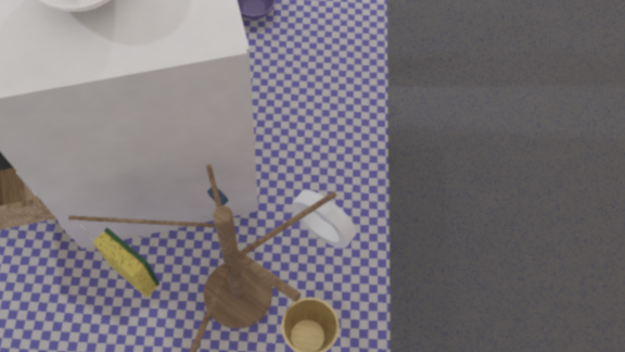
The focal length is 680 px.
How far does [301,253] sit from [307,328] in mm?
205

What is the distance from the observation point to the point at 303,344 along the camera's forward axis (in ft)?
3.123

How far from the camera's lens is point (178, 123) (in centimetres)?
83.3

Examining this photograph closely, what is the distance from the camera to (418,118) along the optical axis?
2.254 meters

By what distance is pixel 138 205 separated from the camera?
1030mm

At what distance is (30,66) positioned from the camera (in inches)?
28.04

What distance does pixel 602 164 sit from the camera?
87.45 inches

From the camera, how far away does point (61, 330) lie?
1076 mm

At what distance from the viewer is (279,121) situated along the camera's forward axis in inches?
49.12

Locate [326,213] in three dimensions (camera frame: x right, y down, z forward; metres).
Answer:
(0.019, 0.054, 0.984)

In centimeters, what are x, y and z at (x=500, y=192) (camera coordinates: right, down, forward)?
(59.6, 5.3, 216.2)

